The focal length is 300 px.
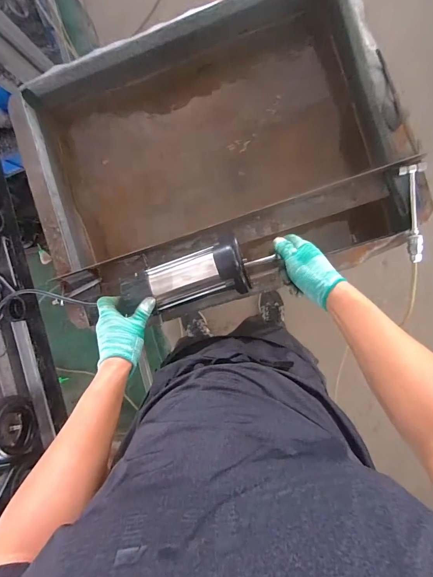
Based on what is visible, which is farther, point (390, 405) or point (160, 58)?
point (160, 58)

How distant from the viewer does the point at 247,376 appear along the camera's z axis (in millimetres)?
406

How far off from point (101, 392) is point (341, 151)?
2.439ft

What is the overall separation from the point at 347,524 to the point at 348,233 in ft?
2.112

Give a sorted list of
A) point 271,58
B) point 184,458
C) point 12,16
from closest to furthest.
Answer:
1. point 184,458
2. point 271,58
3. point 12,16

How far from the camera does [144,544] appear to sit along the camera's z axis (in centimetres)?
19.8

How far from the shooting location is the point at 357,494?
21.0 centimetres

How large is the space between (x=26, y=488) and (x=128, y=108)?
838mm

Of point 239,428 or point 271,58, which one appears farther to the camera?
point 271,58

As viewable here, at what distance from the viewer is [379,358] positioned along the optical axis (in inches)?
15.39

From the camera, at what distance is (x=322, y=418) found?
37.9 cm

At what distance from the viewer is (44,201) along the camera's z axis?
643mm

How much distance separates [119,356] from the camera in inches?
18.30

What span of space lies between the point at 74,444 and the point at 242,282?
33.8 cm

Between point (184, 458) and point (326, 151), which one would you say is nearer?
point (184, 458)

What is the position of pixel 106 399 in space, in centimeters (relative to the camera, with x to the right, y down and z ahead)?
(-15.7, 15.8, 42.9)

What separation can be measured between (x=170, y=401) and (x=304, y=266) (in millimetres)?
273

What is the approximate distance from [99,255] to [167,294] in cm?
38.7

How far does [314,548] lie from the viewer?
18.0 centimetres

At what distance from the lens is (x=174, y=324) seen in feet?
4.526

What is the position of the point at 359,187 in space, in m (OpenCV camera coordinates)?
(0.270, -0.192, 0.561)

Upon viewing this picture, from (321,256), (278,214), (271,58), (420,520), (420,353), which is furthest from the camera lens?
(271,58)

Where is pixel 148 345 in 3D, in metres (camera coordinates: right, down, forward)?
(-0.324, 0.268, 1.409)
